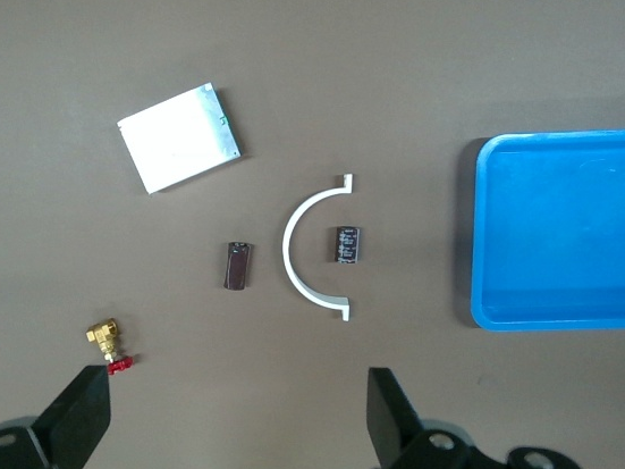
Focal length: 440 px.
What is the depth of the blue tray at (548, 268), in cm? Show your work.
Physical span: about 26.1 cm
Edges: (547, 133), (547, 328)
Apparent span = 328 - 133 = 195 px
Distance from the camera = focal length * physical span / apparent span = 440 * 26.1 / 195 = 58.9 cm
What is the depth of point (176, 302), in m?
0.630
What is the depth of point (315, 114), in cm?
58.5
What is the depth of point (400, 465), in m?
0.095
